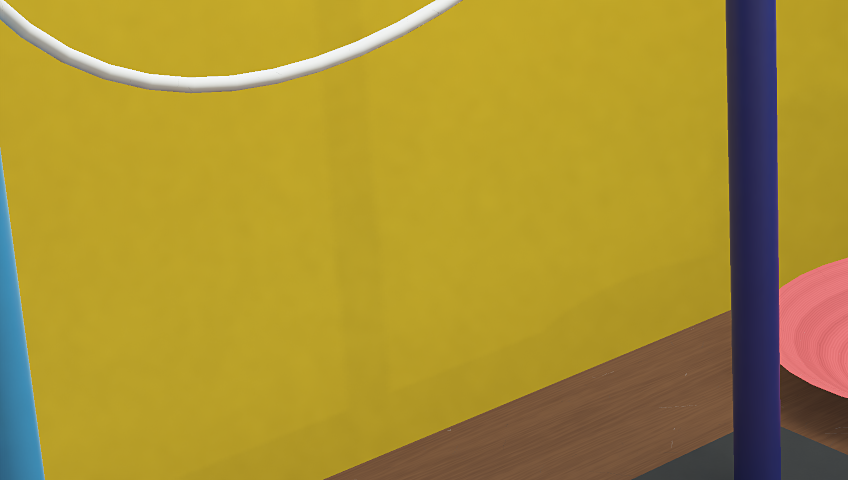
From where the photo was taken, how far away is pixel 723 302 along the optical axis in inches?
62.23

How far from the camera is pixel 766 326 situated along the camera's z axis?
106.4cm

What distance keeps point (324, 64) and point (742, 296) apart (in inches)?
10.07

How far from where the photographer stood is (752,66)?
1.020m

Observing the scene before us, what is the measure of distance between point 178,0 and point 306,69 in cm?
39.9

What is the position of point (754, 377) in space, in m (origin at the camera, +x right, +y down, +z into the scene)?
(0.139, 0.058, 1.073)

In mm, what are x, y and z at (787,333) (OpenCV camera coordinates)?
(177, 45, 1245)

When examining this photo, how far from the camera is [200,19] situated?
4.196 feet

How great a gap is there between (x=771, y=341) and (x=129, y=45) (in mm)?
372

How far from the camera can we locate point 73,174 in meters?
1.256

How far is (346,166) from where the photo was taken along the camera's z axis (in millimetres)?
1363

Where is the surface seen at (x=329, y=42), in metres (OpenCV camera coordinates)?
(-0.049, -0.103, 1.334)

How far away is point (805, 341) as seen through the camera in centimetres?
124.7

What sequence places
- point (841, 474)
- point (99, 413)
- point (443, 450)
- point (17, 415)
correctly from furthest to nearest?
point (99, 413), point (443, 450), point (841, 474), point (17, 415)

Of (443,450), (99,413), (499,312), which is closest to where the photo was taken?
(443,450)

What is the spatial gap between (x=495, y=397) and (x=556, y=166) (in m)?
0.139

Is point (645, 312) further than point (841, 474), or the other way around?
point (645, 312)

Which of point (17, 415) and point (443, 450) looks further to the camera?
point (443, 450)

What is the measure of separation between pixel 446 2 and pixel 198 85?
10.8 cm

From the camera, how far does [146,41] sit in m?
1.262

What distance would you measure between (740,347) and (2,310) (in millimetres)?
371

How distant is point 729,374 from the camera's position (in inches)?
49.16

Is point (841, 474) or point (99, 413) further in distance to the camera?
point (99, 413)
